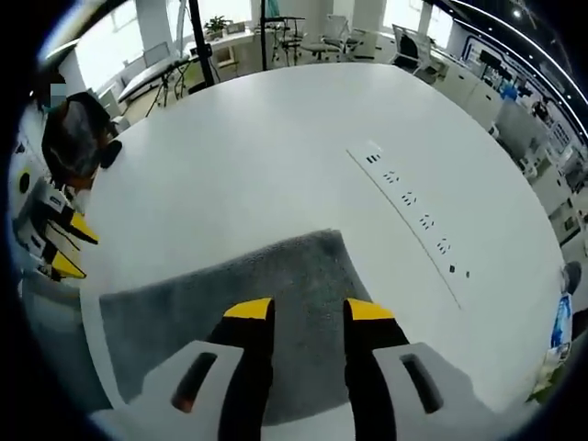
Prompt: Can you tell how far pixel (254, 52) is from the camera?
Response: roughly 188.2 cm

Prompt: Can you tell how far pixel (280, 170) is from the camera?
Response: roughly 26.4 cm

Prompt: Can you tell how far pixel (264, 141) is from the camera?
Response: roughly 29.7 cm

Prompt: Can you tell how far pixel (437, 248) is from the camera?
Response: roughly 20.5 cm

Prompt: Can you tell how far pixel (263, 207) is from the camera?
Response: roughly 23.3 cm

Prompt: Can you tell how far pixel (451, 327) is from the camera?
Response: roughly 15.1 cm

